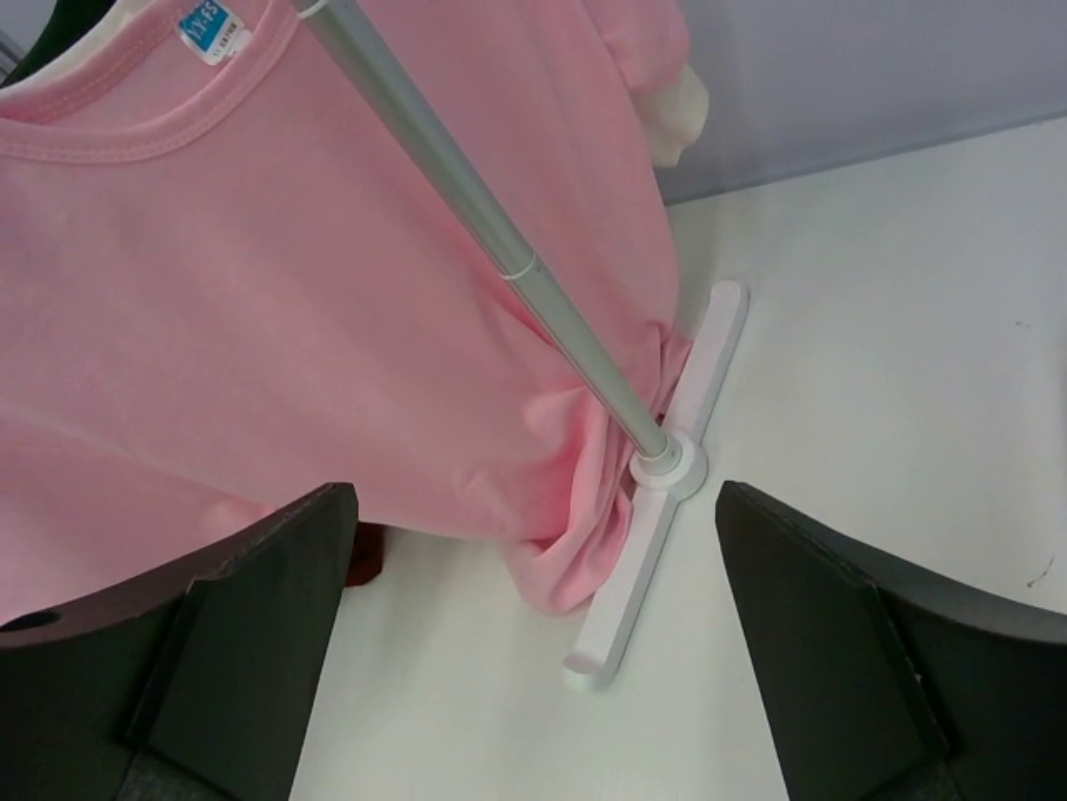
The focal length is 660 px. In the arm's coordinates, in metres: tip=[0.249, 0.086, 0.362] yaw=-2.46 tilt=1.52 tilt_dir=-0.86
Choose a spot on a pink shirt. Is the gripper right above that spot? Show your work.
Pink shirt: pixel (250, 317)
Going straight down, the gripper lands at: (799, 745)
Offset right in the picture ≈ -0.174 m
Offset up in the picture ≈ 0.158 m
Picture right, in the arm's axes = (cos(yaw), sin(yaw)) = (cos(-2.46), sin(-2.46)) = (-0.777, -0.630)
Picture up, in the arm's axes = (-sin(yaw), cos(yaw)) = (0.630, -0.777)
Move = offset right * picture right + offset up * picture up = -0.174 * (-0.777, -0.630) + 0.158 * (0.630, -0.777) = (0.235, -0.013) m
New position = tip + move = (0.249, 0.086) + (0.235, -0.013) = (0.484, 0.073) m
Length of the move = sqrt(0.235^2 + (-0.013)^2) = 0.235 m
Lined up (within 0.02 m)? 0.235 >= 0.02, so no
